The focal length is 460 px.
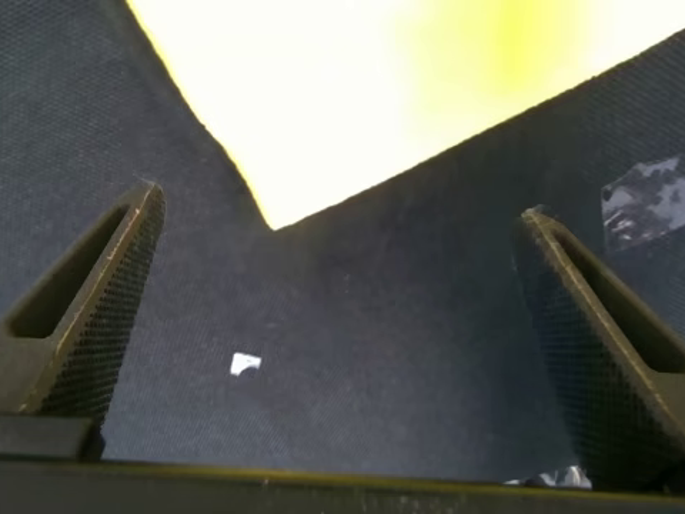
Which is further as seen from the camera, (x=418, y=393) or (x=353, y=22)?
(x=418, y=393)

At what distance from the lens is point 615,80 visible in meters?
0.16

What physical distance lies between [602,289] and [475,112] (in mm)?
81

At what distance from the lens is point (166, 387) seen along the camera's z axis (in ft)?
0.72

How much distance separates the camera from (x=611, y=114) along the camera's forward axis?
0.17 m

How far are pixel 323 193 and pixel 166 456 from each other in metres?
0.17

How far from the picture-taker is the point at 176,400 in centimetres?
22.2

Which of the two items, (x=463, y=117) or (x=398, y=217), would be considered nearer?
(x=463, y=117)

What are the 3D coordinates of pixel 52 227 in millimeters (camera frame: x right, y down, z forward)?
(-116, -12, 173)

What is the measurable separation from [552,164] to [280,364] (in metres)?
0.14

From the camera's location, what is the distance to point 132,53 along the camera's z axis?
14.5 centimetres

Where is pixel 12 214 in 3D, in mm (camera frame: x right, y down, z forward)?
(-131, -17, 169)

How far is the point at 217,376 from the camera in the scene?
21.6 centimetres

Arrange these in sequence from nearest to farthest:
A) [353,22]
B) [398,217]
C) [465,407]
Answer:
[353,22] < [398,217] < [465,407]

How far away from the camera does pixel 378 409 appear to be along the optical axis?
0.757 ft

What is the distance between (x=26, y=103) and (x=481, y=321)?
198 millimetres

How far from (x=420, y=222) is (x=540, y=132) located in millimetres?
51

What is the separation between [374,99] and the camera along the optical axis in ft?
0.50

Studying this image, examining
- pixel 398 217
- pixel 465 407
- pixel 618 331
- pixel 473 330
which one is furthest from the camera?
pixel 465 407

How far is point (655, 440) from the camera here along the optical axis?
2.96 inches

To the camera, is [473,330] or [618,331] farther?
[473,330]

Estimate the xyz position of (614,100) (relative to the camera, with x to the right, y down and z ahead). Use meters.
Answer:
(0.091, -0.053, 0.165)

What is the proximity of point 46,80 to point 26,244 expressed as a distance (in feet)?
0.22
